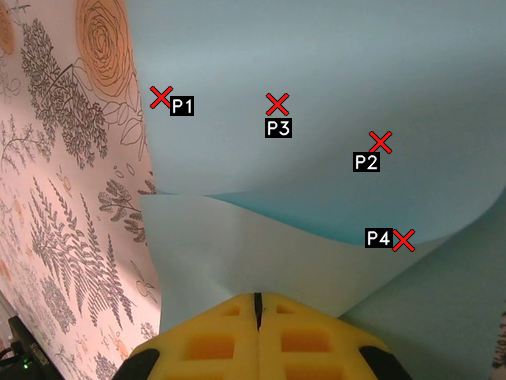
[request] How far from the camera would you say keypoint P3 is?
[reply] 7.4 centimeters.
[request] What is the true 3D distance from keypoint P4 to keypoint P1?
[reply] 7.9 centimeters.
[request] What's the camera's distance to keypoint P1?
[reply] 10.0 centimeters.
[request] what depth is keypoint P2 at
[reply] 6.2 centimeters.
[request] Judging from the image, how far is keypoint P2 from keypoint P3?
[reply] 2.5 centimeters.
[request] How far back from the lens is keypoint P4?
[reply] 6.4 centimeters.
